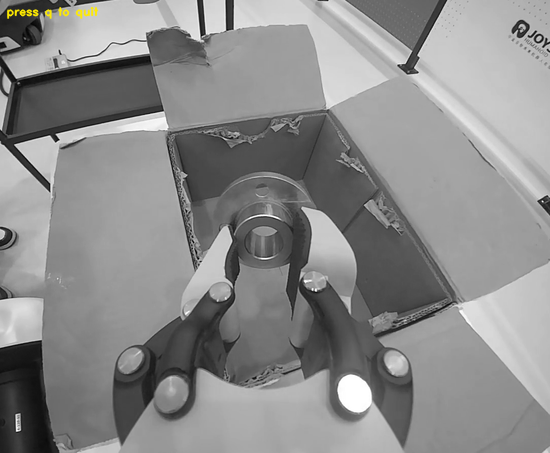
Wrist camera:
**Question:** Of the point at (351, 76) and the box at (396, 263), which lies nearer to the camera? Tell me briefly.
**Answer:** Looks like the box at (396, 263).

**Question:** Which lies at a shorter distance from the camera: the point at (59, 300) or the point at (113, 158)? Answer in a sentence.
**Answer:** Pretty sure it's the point at (59, 300).

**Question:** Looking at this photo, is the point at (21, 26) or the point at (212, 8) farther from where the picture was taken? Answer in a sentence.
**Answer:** That would be the point at (212, 8).

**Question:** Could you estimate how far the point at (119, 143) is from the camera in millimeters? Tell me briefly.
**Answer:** Close to 285 mm.

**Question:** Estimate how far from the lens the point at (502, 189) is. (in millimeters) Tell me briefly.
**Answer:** 269 mm or so.

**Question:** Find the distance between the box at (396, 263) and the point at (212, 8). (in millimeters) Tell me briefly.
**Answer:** Roughly 2547 mm.

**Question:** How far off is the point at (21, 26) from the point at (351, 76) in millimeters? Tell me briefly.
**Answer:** approx 2147 mm

